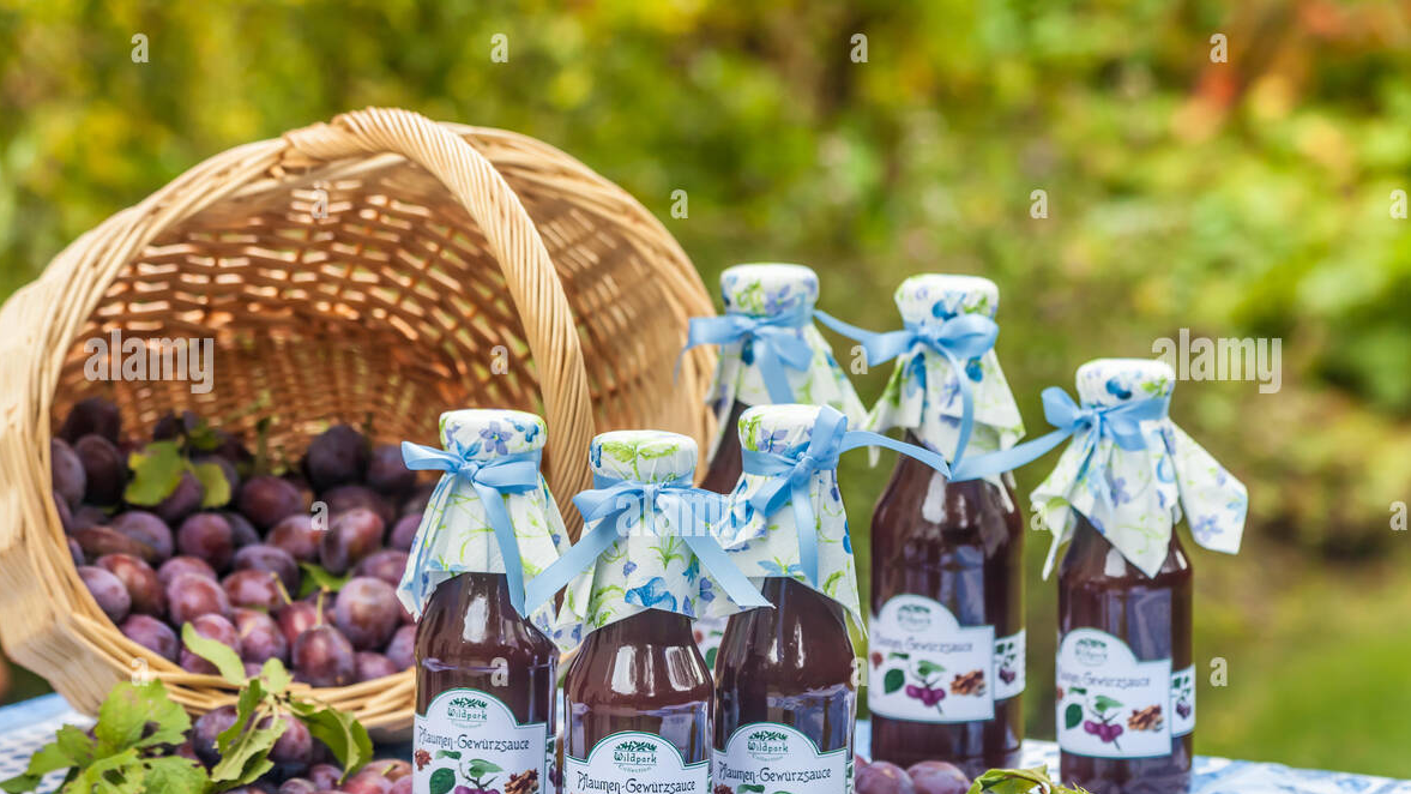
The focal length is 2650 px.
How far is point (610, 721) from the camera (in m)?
0.93
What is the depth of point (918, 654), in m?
1.09
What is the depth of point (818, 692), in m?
0.96
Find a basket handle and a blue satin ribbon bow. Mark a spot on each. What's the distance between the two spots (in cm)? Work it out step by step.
Basket handle: at (508, 254), depth ≈ 101.7 cm
Blue satin ribbon bow: at (634, 501), depth ≈ 93.4 cm
Offset across the image ≈ 10.9 cm
Depth offset = 101.7 − 93.4 = 8.3 cm
Straight-line distance = √(offset across the image² + depth offset²) = √(10.9² + 8.3²) = 13.7 cm
